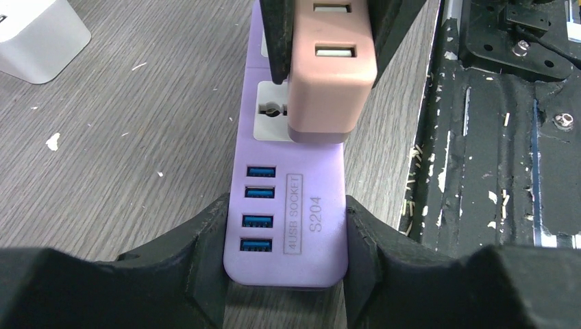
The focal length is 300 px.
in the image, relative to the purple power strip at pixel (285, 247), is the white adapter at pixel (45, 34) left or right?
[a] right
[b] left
[b]
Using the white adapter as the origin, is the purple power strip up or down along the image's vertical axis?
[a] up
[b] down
[b]
